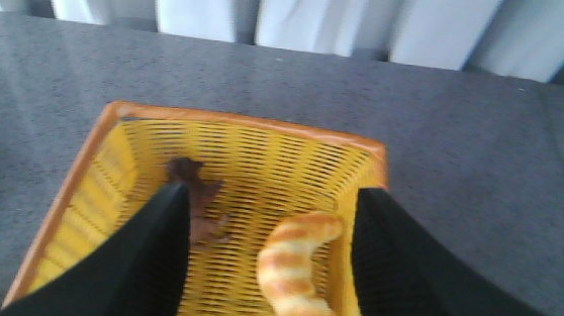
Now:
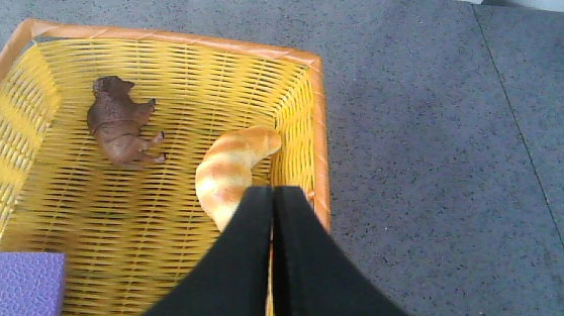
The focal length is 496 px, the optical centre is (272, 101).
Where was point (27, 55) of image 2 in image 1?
[113, 134]
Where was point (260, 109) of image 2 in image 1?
[320, 190]
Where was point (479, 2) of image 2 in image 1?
[544, 80]
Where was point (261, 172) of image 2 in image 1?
[319, 257]
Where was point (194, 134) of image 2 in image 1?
[257, 214]
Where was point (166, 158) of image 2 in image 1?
[229, 238]
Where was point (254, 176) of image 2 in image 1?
[313, 261]
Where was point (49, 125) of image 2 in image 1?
[125, 200]
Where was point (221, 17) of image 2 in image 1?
[286, 89]
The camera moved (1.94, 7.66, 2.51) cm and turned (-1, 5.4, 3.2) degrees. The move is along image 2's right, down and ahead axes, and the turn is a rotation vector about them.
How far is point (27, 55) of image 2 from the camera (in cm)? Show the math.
Same point in image 1: (113, 134)
Lens distortion: small
Corrected for the turn = (113, 134) rotated by (1, -5.4, -3.2) degrees = (62, 137)
Shift in y = 137 - 55 = 82 px
Pixels from centre = 137 - 101 = 36 px
Depth = (focal length * move down - pixels from centre * move ahead) / shift = (496 * 7.66 - 36 * 2.51) / 82 = (3799.36 - 90.36) / 82 = 3709 / 82 = 45.2 cm
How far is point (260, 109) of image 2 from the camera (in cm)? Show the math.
Same point in image 1: (320, 190)
Lens distortion: small
Corrected for the turn = (320, 190) rotated by (1, -5.4, -3.2) degrees = (278, 179)
Shift in y = 179 - 109 = 70 px
Pixels from centre = 179 - 101 = 78 px
Depth = (focal length * move down - pixels from centre * move ahead) / shift = (496 * 7.66 - 78 * 2.51) / 70 = (3799.36 - 195.78) / 70 = 3603.58 / 70 = 51.5 cm
